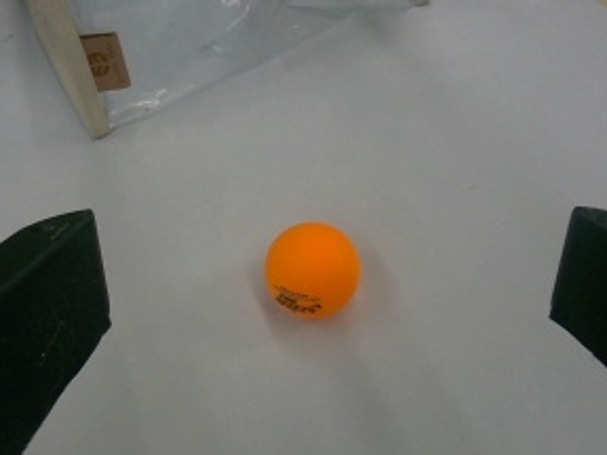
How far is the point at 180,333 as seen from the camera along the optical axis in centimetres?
20.0

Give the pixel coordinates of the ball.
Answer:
[310,270]

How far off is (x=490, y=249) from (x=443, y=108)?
0.092 metres

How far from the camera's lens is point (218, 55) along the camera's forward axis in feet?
0.953

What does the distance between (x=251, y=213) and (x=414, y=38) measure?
0.531ft

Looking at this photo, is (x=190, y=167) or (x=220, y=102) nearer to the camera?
(x=190, y=167)

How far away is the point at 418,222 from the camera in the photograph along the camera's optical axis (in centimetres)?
22.7

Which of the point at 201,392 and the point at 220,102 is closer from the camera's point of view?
the point at 201,392

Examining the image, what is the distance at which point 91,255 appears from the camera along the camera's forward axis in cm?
8.2

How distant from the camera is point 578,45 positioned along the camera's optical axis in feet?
0.940

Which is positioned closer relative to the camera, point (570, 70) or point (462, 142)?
point (462, 142)

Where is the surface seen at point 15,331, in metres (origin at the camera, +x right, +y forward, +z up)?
(-0.040, 0.062, -0.014)

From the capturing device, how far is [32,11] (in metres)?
0.311

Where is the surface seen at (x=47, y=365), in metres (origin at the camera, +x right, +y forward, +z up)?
(-0.039, 0.069, -0.021)

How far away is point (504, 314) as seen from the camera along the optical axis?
0.201 metres

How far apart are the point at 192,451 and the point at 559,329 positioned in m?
0.161

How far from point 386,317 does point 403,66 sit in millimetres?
162

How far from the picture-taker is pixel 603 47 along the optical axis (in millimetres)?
285
